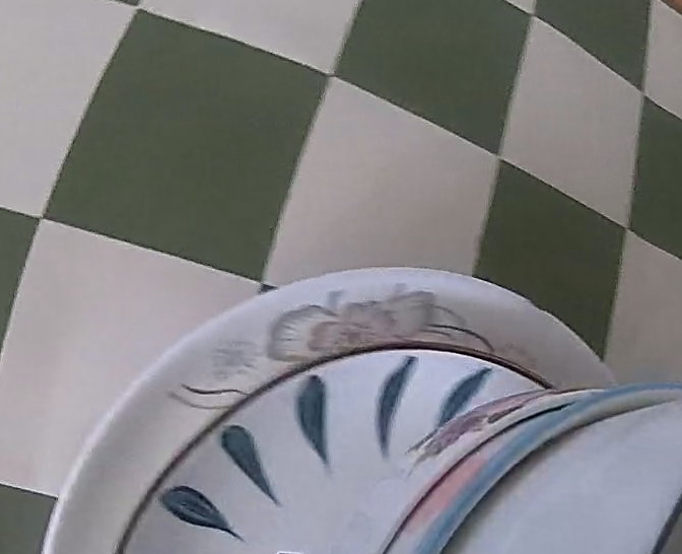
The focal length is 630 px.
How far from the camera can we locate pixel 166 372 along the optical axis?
14.6 centimetres

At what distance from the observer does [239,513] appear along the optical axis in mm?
156

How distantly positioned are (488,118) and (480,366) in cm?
11.5

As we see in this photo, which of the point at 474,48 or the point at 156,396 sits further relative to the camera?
the point at 474,48

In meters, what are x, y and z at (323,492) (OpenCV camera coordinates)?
(-0.006, 0.060, 0.168)

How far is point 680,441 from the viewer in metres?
0.074

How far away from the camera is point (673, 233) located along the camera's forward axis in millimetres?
280

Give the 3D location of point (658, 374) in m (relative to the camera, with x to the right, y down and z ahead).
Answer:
(0.149, 0.043, 0.264)

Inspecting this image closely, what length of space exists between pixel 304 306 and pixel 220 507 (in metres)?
0.057

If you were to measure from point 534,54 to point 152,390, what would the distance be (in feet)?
0.707

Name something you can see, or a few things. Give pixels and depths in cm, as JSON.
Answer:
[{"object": "green-and-white checked cloth", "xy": [197, 142], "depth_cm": 19.9}]

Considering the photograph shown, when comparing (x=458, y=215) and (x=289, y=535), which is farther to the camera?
(x=458, y=215)

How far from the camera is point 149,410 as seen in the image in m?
0.143

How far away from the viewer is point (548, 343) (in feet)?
0.612

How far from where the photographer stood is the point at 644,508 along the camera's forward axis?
0.066 meters

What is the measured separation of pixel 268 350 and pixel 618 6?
26.8 cm

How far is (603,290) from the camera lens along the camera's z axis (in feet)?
0.840

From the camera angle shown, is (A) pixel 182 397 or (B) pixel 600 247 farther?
(B) pixel 600 247
